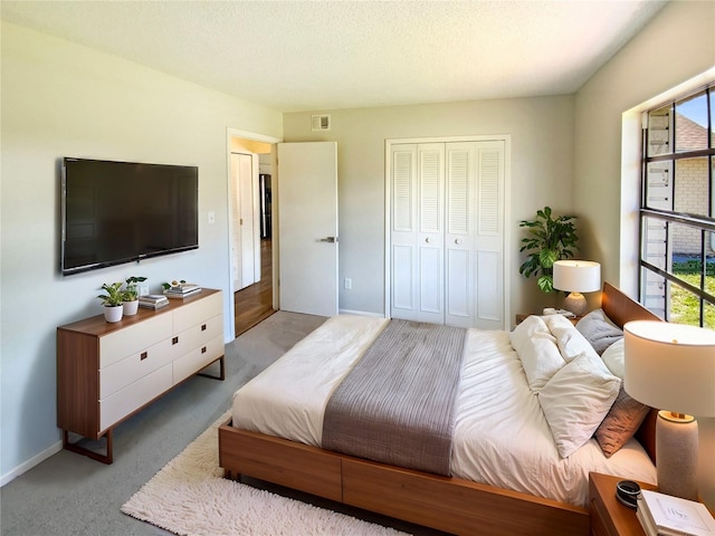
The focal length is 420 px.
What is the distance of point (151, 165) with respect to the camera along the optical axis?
3.06 metres

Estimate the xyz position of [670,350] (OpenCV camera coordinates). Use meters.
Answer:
(0.95, 0.25, 1.27)

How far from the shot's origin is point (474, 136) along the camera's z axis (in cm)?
437

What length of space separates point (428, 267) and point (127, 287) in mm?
3017

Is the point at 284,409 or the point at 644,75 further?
the point at 644,75

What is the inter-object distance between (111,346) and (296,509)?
1369 millimetres

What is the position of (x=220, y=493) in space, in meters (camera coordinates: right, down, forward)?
(-0.69, 1.13, 2.10)

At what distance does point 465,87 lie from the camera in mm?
3824

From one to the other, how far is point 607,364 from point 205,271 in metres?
3.24

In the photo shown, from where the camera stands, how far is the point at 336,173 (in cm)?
484

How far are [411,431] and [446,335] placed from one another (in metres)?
1.20

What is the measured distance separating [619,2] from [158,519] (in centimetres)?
339

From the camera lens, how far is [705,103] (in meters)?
2.00

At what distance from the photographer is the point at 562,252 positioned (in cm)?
399

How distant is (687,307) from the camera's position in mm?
2105

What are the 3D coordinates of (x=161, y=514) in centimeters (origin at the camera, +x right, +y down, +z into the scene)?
(-93, 116, 198)

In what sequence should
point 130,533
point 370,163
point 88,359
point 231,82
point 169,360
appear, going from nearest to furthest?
point 130,533 < point 88,359 < point 169,360 < point 231,82 < point 370,163

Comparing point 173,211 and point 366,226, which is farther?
point 366,226

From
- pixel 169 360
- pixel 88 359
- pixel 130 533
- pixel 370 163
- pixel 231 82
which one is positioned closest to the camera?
pixel 130 533

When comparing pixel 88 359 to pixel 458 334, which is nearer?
pixel 88 359

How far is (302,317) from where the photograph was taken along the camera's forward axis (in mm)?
5035

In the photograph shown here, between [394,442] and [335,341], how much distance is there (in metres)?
1.06

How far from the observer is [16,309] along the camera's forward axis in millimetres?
2287
